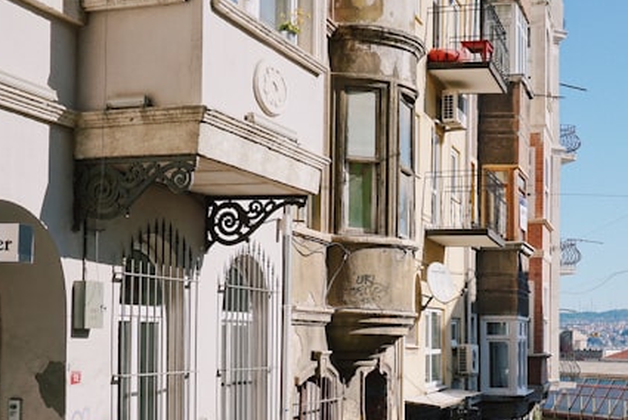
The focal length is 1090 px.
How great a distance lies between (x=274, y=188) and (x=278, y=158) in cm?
55

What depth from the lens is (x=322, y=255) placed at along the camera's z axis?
48.9ft

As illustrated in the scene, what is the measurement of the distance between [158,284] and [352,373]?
5.91 m

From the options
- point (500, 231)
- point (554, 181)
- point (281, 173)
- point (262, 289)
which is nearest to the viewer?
point (281, 173)

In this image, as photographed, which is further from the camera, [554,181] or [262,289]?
[554,181]

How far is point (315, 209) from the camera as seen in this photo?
15.0m

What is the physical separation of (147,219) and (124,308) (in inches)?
32.7

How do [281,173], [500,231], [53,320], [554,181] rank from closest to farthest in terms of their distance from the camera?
[53,320]
[281,173]
[500,231]
[554,181]

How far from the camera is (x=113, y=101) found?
9.29m

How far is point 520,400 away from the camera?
85.0 ft

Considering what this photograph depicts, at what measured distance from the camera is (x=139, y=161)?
29.7ft

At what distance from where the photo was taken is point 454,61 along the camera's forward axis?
2063 centimetres

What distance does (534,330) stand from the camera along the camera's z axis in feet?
107

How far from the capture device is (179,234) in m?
10.7

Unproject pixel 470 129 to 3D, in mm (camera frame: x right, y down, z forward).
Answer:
(3611, -1849, 25171)

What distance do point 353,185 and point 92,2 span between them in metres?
6.72

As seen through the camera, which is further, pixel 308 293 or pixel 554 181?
pixel 554 181

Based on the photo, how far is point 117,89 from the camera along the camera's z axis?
929 cm

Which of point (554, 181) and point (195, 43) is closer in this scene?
point (195, 43)

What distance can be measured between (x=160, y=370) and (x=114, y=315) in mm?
1042

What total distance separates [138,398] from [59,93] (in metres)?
2.78

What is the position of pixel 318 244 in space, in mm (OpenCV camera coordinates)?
(67, 474, 14786)

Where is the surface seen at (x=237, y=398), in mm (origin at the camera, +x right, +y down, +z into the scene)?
(-856, 2111, 12243)
